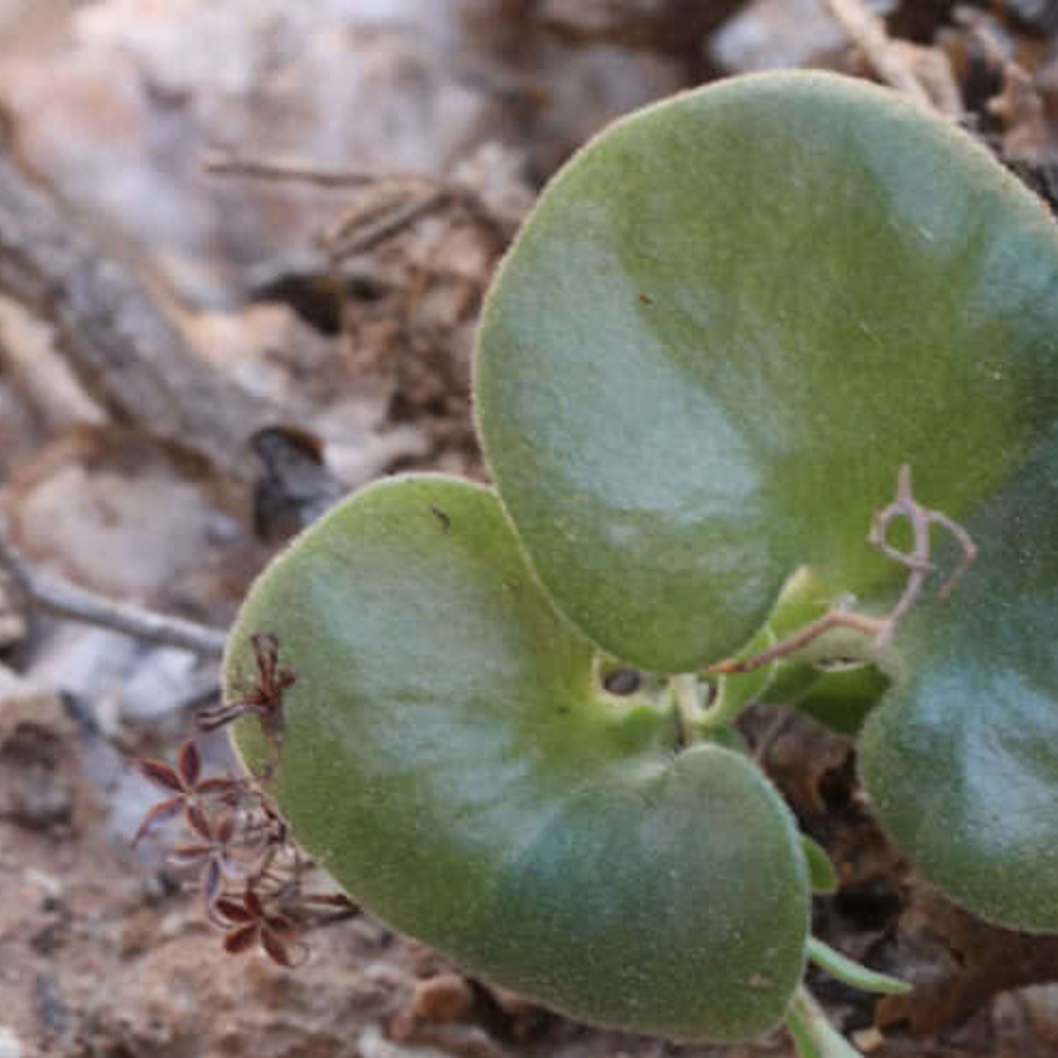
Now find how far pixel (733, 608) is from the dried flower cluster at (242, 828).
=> 1.6 inches
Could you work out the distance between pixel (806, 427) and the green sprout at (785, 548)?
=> 0.3 inches
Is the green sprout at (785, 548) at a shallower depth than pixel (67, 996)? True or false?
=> True
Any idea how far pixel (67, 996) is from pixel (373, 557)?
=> 2.3 inches
